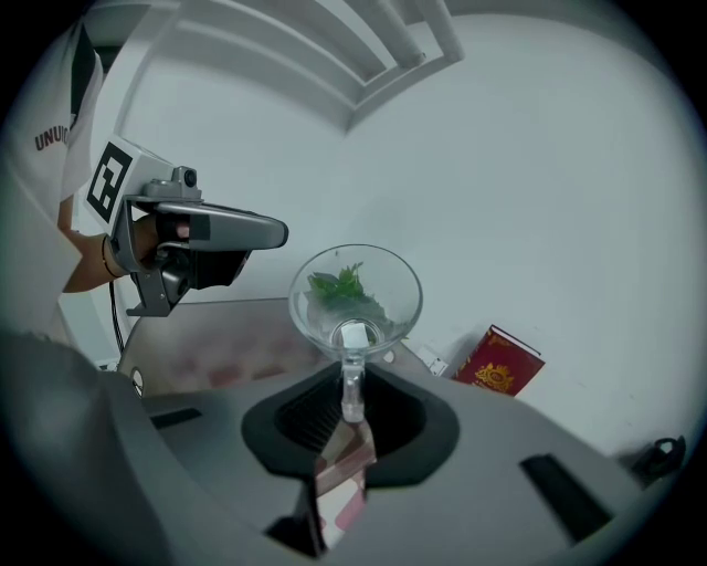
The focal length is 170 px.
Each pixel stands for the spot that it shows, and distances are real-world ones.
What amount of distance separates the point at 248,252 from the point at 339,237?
65.9 centimetres

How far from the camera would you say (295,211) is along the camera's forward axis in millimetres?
768

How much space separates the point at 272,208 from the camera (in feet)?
2.270

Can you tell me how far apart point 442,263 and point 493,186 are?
28.9cm

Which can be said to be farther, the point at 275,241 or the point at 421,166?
the point at 421,166

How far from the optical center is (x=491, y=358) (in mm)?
322

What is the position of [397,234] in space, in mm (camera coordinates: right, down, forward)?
(166, -165, 593)

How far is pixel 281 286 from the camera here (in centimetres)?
87.4

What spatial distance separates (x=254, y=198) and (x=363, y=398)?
2.642ft

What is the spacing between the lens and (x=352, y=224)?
726mm

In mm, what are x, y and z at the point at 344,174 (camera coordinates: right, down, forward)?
(-40, -524, 750)

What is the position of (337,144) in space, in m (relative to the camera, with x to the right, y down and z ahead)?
(-0.077, -0.719, 0.745)

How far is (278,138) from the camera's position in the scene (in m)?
0.570

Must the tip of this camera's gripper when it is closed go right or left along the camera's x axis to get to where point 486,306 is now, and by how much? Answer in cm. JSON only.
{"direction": "right", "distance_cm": 40.1}

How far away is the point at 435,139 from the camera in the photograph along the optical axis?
46.0cm

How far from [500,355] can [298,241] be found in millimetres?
922

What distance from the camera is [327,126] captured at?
66.9 centimetres

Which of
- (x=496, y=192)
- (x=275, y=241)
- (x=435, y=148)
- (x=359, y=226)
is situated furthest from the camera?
(x=359, y=226)

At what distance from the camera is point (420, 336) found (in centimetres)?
54.7

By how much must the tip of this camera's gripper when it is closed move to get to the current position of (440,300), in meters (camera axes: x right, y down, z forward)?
(0.292, 0.014, 0.395)

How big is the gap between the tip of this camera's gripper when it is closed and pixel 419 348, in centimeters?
41.9

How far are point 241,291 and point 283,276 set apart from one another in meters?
0.228

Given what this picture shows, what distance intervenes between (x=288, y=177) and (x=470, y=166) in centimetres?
73.1

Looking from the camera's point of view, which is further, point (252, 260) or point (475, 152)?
point (252, 260)

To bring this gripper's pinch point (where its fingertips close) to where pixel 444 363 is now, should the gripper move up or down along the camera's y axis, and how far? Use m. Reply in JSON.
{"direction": "down", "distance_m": 0.174}

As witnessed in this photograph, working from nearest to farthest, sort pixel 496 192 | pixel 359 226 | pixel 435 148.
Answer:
pixel 496 192
pixel 435 148
pixel 359 226

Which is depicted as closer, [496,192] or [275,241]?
[275,241]
